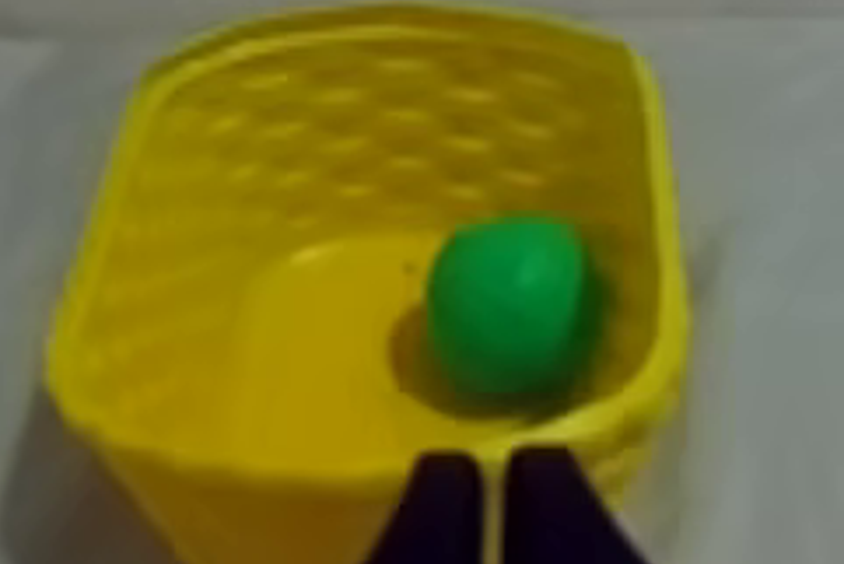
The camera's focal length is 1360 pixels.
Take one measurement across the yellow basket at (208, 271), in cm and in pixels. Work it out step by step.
Real size ≈ 19.4 cm
Edge pixels: (46, 352), (681, 270)
Size in pixels = √((681 − 46)² + (352 − 270)²) = 640 px
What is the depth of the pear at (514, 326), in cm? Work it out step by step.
Real size ≈ 6.9 cm
Edge pixels: (514, 218), (514, 404)
Size in pixels = 404 − 218 = 186 px
Distance from the camera = focal length × real size ÷ size in pixels = 1360 × 6.9 ÷ 186 = 50.5 cm
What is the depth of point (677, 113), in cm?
65.2
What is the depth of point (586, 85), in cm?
51.7
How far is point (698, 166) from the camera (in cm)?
62.1
